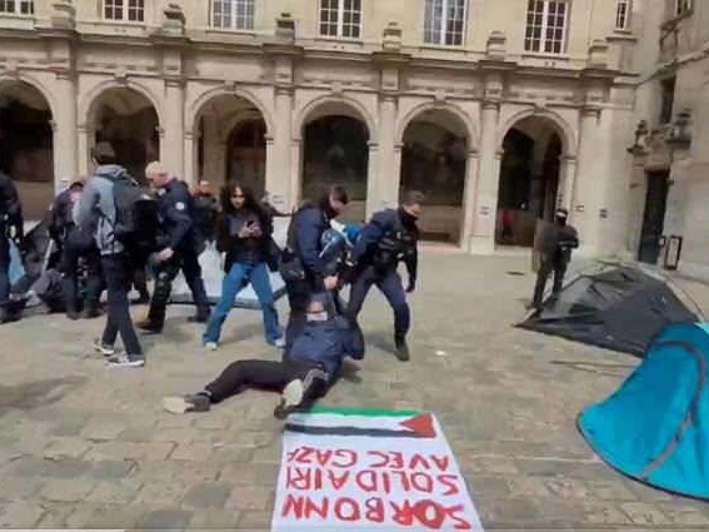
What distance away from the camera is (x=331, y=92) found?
704 inches

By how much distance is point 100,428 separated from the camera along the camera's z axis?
3875mm

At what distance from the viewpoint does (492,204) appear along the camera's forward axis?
18.6 m

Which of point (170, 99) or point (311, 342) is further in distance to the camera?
point (170, 99)

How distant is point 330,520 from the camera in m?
2.82

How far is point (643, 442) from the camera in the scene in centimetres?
354

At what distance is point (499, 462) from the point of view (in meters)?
3.58

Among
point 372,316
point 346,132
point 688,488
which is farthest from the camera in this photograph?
point 346,132

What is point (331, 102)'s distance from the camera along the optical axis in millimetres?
18140

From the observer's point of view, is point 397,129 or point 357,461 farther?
point 397,129

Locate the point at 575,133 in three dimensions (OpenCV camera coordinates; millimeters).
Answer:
(7859, -4701, 18426)

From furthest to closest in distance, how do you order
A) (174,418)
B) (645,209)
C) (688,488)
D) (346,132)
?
(346,132) > (645,209) > (174,418) > (688,488)

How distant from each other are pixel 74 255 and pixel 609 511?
21.9ft

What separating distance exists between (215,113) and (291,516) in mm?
20726

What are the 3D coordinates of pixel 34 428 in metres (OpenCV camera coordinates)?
(-2.27, 1.16, 3.85)

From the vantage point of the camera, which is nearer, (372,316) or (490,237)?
(372,316)

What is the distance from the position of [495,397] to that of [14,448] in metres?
3.74

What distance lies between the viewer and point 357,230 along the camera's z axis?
577cm

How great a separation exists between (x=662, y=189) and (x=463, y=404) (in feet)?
50.8

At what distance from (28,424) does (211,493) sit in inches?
68.7

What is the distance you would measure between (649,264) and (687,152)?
3.83 metres

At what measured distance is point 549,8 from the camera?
18.7 metres

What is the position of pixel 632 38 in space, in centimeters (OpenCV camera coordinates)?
(1018, -834, 1896)
